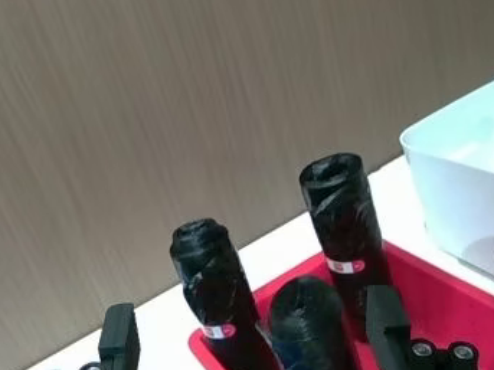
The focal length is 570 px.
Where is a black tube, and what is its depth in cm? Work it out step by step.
Pixel: (218, 294)
Opposite edges: (205, 330), (256, 311)
Apparent span = sqrt((256 - 205)^2 + (330 - 311)^2) = 54 px
Actual span: about 3.7 cm
Distance = focal length * actual span / apparent span = 570 * 3.7 / 54 = 39.1 cm
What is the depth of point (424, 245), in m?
0.55
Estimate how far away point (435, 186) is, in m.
0.49
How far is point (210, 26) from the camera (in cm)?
58.0
